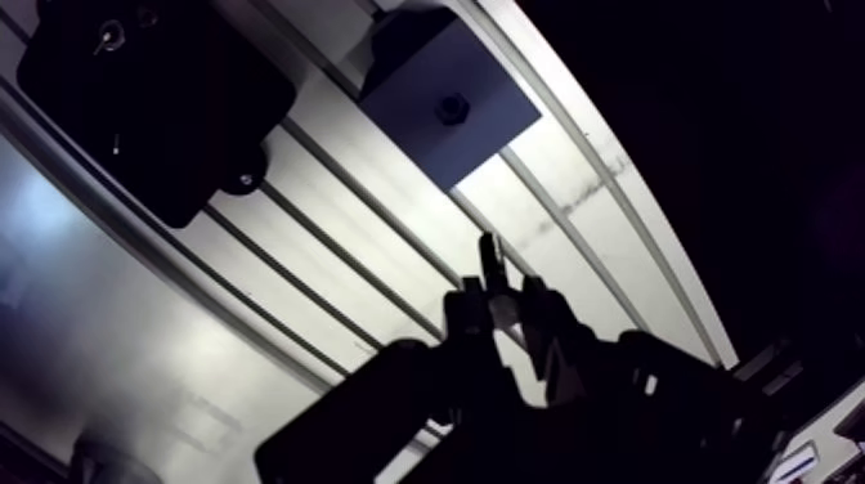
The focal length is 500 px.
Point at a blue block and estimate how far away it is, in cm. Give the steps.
Pixel: (496, 128)
Opposite edges: (386, 136), (486, 48)
Apparent size = √((486 − 386)² + (136 − 48)²) = 133 px
Real size ≈ 7.3 cm
Distance from the camera = focal length × real size ÷ apparent size = 500 × 7.3 ÷ 133 = 27.4 cm
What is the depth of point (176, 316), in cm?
41.4
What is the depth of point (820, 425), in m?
0.968
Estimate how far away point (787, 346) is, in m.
1.858
